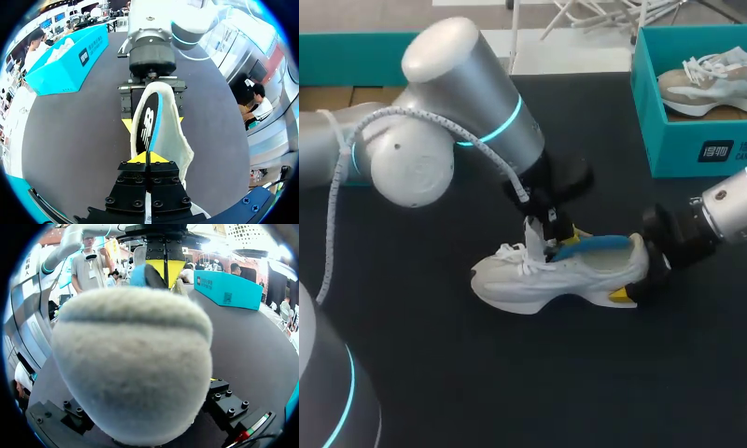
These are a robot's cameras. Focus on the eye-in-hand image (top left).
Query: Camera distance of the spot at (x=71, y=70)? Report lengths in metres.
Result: About 0.200 metres.
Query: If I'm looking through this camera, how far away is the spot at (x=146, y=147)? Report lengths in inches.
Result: Maybe 4.7 inches.
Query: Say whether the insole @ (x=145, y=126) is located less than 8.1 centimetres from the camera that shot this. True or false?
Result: false
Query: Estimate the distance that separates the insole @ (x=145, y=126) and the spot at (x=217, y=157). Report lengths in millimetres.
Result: Roughly 237 millimetres.
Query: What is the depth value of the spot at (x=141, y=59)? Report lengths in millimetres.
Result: 105 millimetres or so.
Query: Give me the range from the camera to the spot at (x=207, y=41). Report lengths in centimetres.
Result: It's 108.5 centimetres away.
